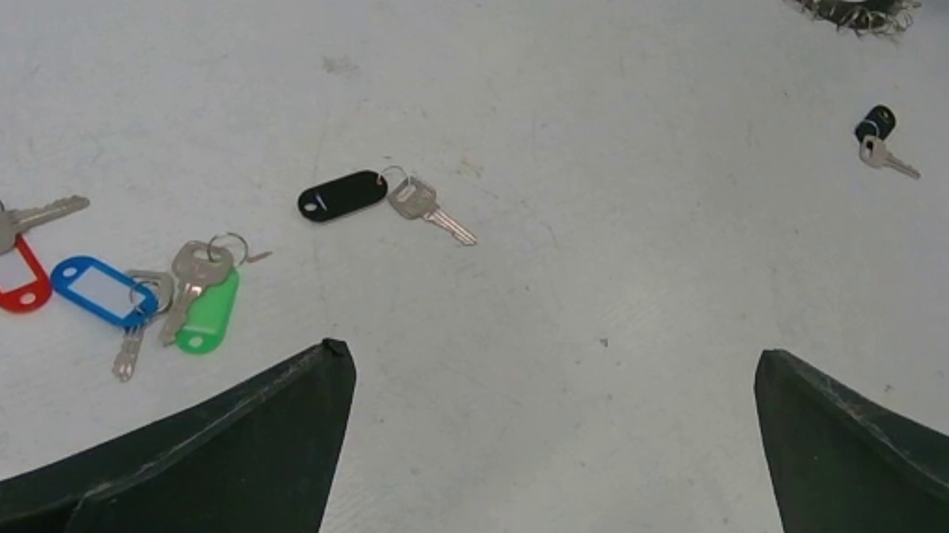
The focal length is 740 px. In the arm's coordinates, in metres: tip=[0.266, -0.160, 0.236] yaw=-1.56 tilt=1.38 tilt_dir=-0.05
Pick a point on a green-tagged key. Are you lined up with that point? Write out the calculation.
Green-tagged key: at (207, 325)
Spot straight below the gripper: (410, 525)
Error right in the image ≈ -0.105 m
Error up in the image ≈ 0.082 m
Image right, in the arm's axes = (cos(yaw), sin(yaw)) = (cos(-1.56), sin(-1.56)) = (0.011, -1.000)
Image up, in the arm's axes = (-sin(yaw), cos(yaw)) = (1.000, 0.011)
Move = error right × image right + error up × image up = -0.105 × (0.011, -1.000) + 0.082 × (1.000, 0.011) = (0.081, 0.106) m
Target = tip + move = (0.266, -0.160) + (0.081, 0.106) = (0.347, -0.054) m
Length of the move = √(0.081² + 0.106²) = 0.133 m
Lined up (within 0.02 m)? 0.133 ≥ 0.02, so no
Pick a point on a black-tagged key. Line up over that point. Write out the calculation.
Black-tagged key: at (330, 200)
Spot straight below the gripper: (410, 525)
Error right in the image ≈ -0.062 m
Error up in the image ≈ 0.159 m
Image right, in the arm's axes = (cos(yaw), sin(yaw)) = (cos(-1.56), sin(-1.56)) = (0.011, -1.000)
Image up, in the arm's axes = (-sin(yaw), cos(yaw)) = (1.000, 0.011)
Move = error right × image right + error up × image up = -0.062 × (0.011, -1.000) + 0.159 × (1.000, 0.011) = (0.158, 0.064) m
Target = tip + move = (0.266, -0.160) + (0.158, 0.064) = (0.424, -0.096) m
Length of the move = √(0.158² + 0.064²) = 0.170 m
Lined up before moving (within 0.02 m)? 0.170 ≥ 0.02, so no
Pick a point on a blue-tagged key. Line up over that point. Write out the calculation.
Blue-tagged key: at (86, 280)
Spot straight below the gripper: (410, 525)
Error right in the image ≈ -0.160 m
Error up in the image ≈ 0.096 m
Image right, in the arm's axes = (cos(yaw), sin(yaw)) = (cos(-1.56), sin(-1.56)) = (0.011, -1.000)
Image up, in the arm's axes = (-sin(yaw), cos(yaw)) = (1.000, 0.011)
Move = error right × image right + error up × image up = -0.160 × (0.011, -1.000) + 0.096 × (1.000, 0.011) = (0.094, 0.161) m
Target = tip + move = (0.266, -0.160) + (0.094, 0.161) = (0.360, 0.001) m
Length of the move = √(0.094² + 0.161²) = 0.186 m
Lined up before moving (within 0.02 m)? 0.186 ≥ 0.02, so no
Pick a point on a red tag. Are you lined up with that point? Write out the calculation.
Red tag: at (15, 265)
Spot straight below the gripper: (410, 525)
Error right in the image ≈ -0.190 m
Error up in the image ≈ 0.098 m
Image right, in the arm's axes = (cos(yaw), sin(yaw)) = (cos(-1.56), sin(-1.56)) = (0.011, -1.000)
Image up, in the arm's axes = (-sin(yaw), cos(yaw)) = (1.000, 0.011)
Move = error right × image right + error up × image up = -0.190 × (0.011, -1.000) + 0.098 × (1.000, 0.011) = (0.096, 0.191) m
Target = tip + move = (0.266, -0.160) + (0.096, 0.191) = (0.362, 0.031) m
Length of the move = √(0.096² + 0.191²) = 0.214 m
Lined up (within 0.02 m)? 0.214 ≥ 0.02, so no
